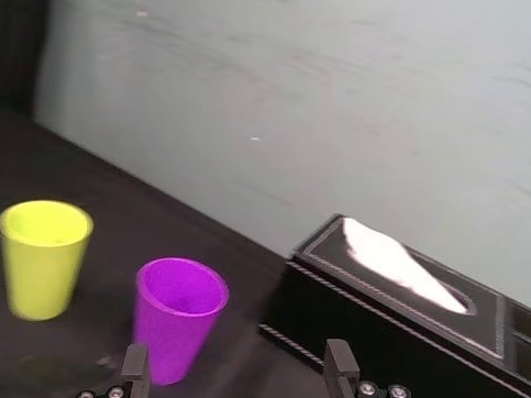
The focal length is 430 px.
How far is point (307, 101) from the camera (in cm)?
72.5
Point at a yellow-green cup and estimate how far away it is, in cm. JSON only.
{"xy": [45, 233], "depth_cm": 36.0}
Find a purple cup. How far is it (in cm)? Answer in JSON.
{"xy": [181, 296], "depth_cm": 34.7}
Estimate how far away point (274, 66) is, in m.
0.739
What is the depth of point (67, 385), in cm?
30.7
